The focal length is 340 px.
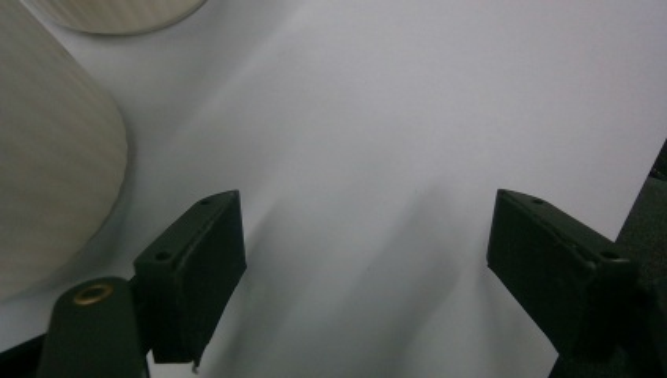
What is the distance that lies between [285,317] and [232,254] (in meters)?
0.04

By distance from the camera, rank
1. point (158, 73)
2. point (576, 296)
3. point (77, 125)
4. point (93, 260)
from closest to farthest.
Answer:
point (576, 296) → point (77, 125) → point (93, 260) → point (158, 73)

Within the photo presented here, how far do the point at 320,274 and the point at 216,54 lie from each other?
0.314 ft

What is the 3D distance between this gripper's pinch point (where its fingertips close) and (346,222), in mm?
8

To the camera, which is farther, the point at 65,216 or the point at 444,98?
the point at 444,98

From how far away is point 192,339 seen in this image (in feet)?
0.22

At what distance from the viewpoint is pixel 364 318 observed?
109mm

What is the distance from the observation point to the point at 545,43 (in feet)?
0.48

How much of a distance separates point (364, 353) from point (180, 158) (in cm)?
9.1

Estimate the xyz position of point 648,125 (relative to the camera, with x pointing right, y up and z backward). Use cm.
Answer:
(12.6, 2.6, -13.5)

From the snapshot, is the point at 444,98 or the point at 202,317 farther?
the point at 444,98

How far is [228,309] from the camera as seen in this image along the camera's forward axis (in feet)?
0.35

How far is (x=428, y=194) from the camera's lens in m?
0.12

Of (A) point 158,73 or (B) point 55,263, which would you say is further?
(A) point 158,73

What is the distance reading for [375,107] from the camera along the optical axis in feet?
0.43

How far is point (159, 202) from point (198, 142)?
0.083 feet

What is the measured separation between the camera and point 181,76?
0.13 meters

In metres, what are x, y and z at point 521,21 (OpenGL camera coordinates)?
(0.082, 0.074, -0.148)

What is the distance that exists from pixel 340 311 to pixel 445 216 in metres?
0.05

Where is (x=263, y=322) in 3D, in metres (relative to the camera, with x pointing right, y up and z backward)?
(-0.022, -0.042, -0.107)

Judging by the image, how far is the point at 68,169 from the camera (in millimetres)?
88

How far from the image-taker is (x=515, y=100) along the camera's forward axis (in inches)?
5.36

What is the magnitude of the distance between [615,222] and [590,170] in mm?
20

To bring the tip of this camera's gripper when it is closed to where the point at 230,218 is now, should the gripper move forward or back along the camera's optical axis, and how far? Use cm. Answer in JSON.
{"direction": "back", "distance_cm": 2.9}

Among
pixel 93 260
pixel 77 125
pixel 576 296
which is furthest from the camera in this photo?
pixel 93 260

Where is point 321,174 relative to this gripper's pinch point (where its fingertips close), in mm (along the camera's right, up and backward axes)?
(-14, 13, -9)

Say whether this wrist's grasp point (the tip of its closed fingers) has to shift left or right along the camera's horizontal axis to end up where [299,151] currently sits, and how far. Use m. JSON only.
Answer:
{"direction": "left", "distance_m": 0.022}
